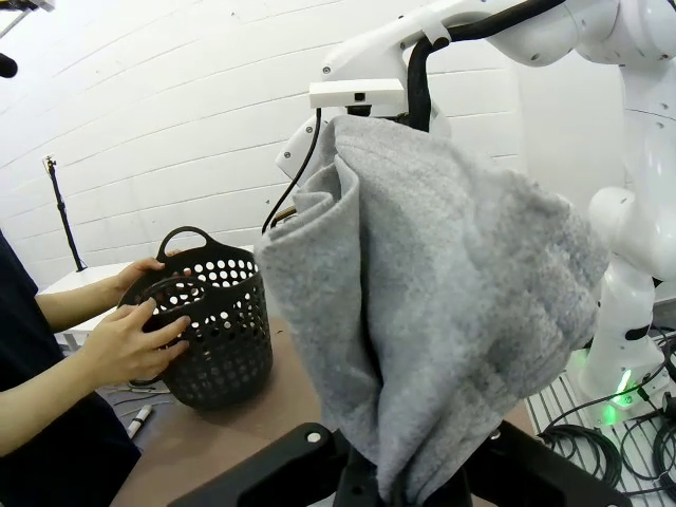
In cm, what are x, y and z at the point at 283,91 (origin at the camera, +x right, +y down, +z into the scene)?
(-23.8, -74.5, 158.1)

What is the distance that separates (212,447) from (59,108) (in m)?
2.180

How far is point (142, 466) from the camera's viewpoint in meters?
0.472

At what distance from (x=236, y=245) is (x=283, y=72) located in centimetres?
85.6

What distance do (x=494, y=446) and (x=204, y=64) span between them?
6.117 feet

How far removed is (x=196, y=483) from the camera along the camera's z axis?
444mm

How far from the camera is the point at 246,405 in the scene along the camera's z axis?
588 mm

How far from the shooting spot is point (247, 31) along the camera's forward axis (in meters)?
1.474

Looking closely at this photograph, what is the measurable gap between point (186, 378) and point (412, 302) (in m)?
0.509

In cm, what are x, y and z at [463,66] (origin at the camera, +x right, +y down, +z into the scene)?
(56.2, -85.9, 149.0)

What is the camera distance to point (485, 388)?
7.1cm

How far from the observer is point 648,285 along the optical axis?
50.6 cm

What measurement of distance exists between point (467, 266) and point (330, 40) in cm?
170.6

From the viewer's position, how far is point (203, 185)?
5.784 feet

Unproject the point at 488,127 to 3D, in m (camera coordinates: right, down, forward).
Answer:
(0.689, -0.598, 1.575)

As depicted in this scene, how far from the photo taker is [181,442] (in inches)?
20.47

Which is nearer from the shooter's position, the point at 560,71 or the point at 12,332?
the point at 12,332

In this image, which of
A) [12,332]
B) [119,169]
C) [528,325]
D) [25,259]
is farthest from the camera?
[25,259]

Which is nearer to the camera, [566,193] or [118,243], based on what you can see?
[566,193]

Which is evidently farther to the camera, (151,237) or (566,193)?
(151,237)

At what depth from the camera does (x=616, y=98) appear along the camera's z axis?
135.7 cm

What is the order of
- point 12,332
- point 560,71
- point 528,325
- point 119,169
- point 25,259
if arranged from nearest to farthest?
point 528,325, point 12,332, point 560,71, point 119,169, point 25,259

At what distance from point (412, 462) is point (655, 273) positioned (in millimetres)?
592
